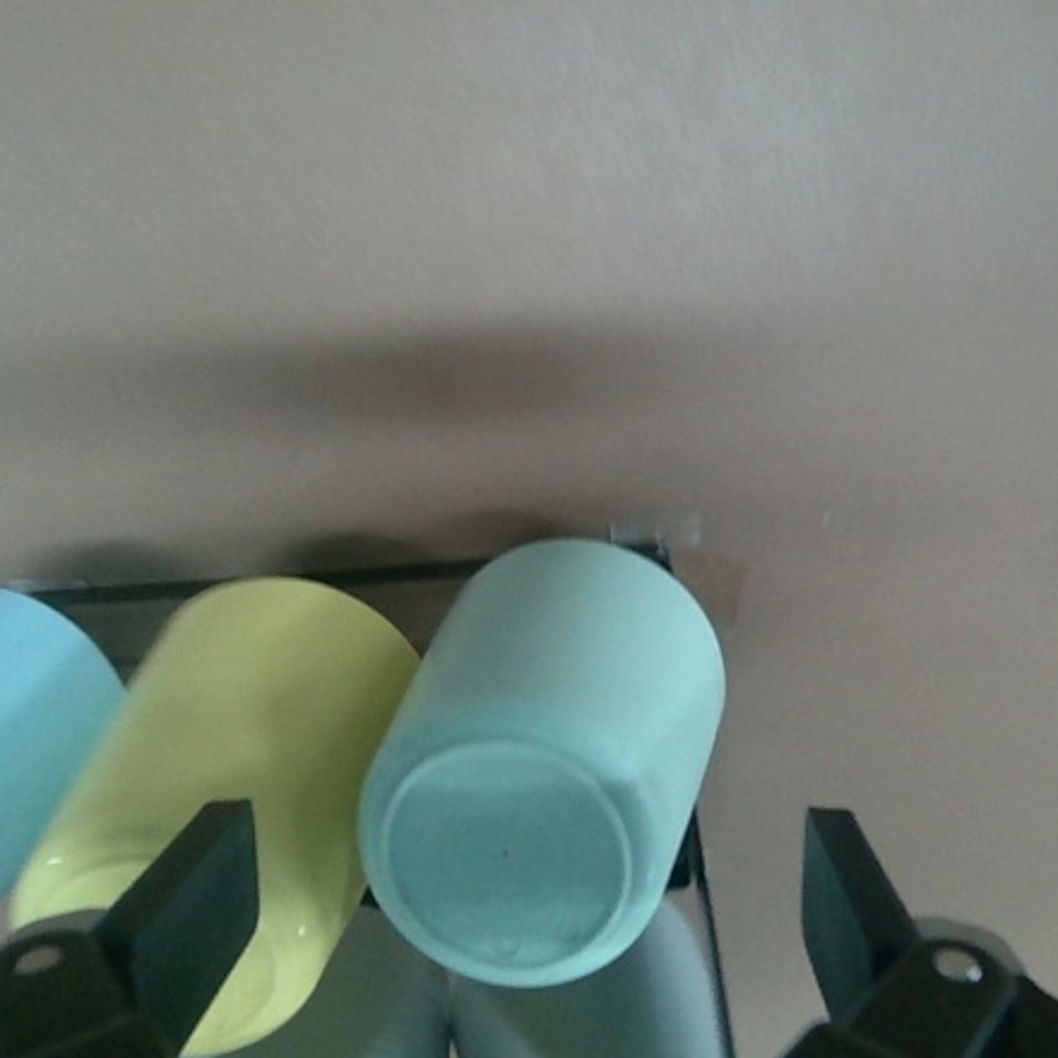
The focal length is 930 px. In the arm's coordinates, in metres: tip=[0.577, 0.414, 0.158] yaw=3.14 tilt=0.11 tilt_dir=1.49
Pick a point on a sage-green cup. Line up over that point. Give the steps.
Sage-green cup: pixel (549, 749)
Where the gripper would land: (539, 823)
Error right in the image ≈ 0.002 m
Error up in the image ≈ 0.014 m
Image right, in the arm's axes = (cos(yaw), sin(yaw)) = (cos(3.14), sin(3.14)) = (-1.000, 0.002)
Image up, in the arm's axes = (-sin(yaw), cos(yaw)) = (-0.002, -1.000)
Move = error right × image right + error up × image up = 0.002 × (-1.000, 0.002) + 0.014 × (-0.002, -1.000) = (-0.002, -0.014) m
Target = tip + move = (0.577, 0.414) + (-0.002, -0.014) = (0.575, 0.400) m
Length of the move = √((-0.002)² + (-0.014)²) = 0.014 m
Lined up already (within 0.02 m)? 0.014 < 0.02, so yes
